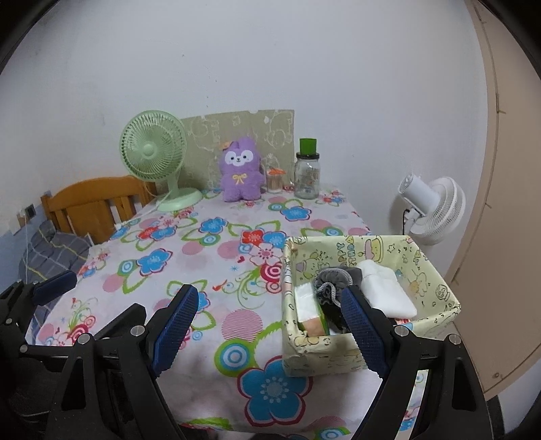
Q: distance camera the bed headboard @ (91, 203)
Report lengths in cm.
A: 73.2
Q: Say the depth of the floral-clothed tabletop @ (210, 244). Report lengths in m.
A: 0.442
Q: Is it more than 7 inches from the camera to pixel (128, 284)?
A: yes
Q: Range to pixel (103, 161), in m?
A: 0.671
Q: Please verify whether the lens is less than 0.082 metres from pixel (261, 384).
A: no
